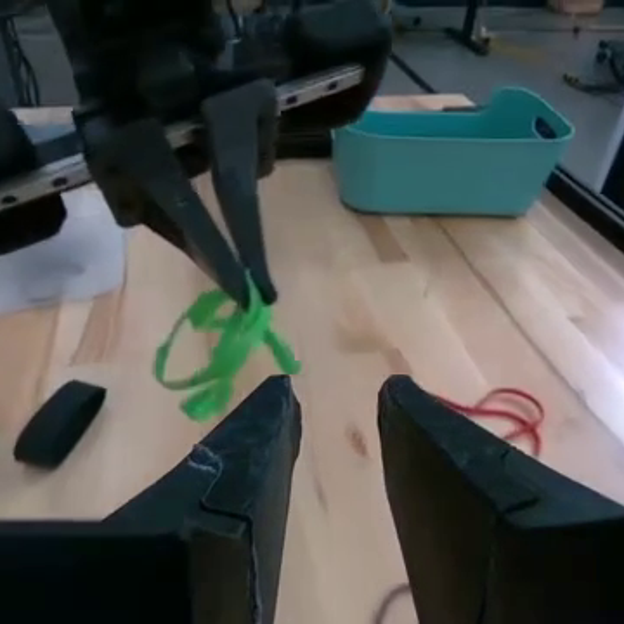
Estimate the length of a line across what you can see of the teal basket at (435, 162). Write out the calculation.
Physical size ≈ 18.8 cm
Edge pixels: (333, 152), (562, 152)
Apparent size = 562 - 333 = 229 px
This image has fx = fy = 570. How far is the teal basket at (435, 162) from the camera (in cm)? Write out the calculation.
Distance from the camera = focal length · physical size / apparent size = 570 · 18.8 / 229 = 46.8 cm
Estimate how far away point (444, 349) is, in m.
0.369
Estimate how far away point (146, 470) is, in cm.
28.9
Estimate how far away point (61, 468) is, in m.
0.287
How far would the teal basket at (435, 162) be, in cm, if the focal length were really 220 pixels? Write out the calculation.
Distance from the camera = focal length · physical size / apparent size = 220 · 18.8 / 229 = 18.1 cm
